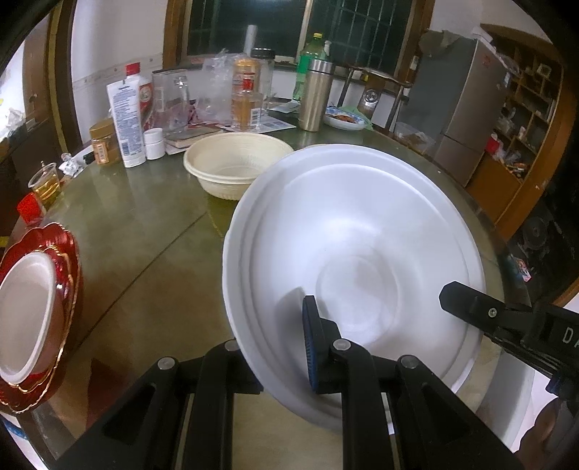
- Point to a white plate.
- (347, 253)
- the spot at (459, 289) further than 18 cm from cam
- nope
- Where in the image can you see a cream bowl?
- (237, 165)
